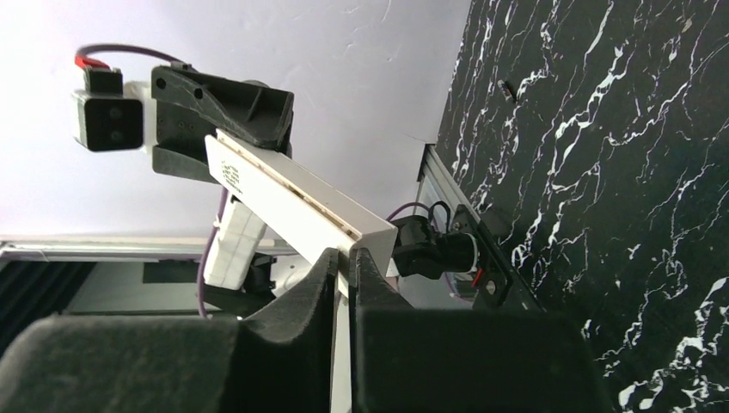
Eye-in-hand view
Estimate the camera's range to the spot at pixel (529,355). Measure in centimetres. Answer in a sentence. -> The estimated depth of the spot at pixel (529,355) from the camera is 3.2 cm.
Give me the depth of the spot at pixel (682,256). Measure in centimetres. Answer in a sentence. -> Judging by eye, the spot at pixel (682,256) is 28.5 cm from the camera.
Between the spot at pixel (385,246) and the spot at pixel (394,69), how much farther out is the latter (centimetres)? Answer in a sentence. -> The range offset of the spot at pixel (394,69) beyond the spot at pixel (385,246) is 56.5 cm.
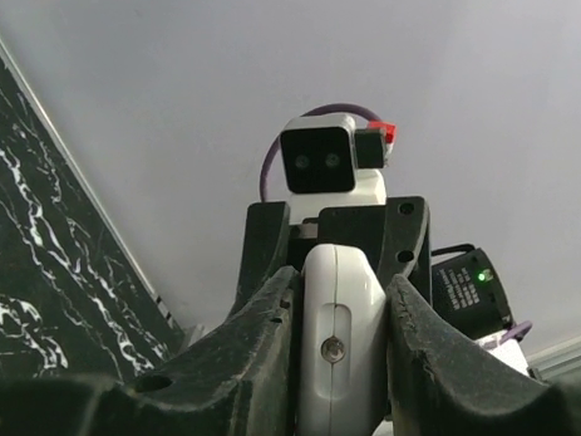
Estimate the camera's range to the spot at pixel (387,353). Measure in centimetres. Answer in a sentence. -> The estimated depth of the spot at pixel (387,353) from the camera is 12.0 cm.
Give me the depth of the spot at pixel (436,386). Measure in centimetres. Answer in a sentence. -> Judging by eye, the spot at pixel (436,386) is 7.1 cm from the camera.
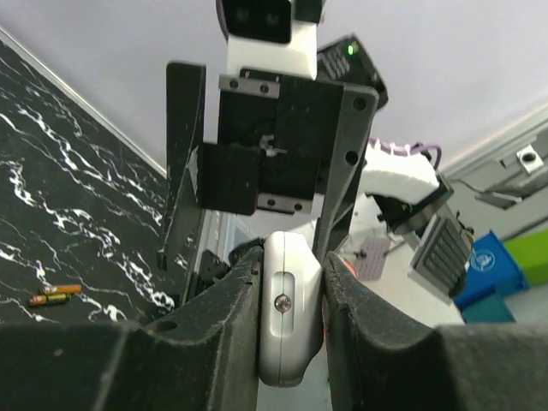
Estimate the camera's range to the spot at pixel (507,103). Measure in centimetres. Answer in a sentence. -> The estimated depth of the spot at pixel (507,103) from the camera is 76.9 cm.
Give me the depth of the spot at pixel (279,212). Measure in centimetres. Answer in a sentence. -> Judging by eye, the spot at pixel (279,212) is 27.4 cm from the camera.
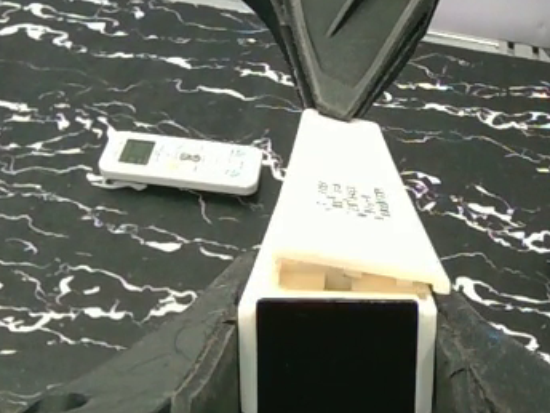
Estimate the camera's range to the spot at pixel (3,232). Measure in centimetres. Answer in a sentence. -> The estimated depth of the spot at pixel (3,232) from the camera is 56.3 cm.
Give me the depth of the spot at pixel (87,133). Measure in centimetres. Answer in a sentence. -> Judging by eye, the spot at pixel (87,133) is 64.4 cm from the camera.
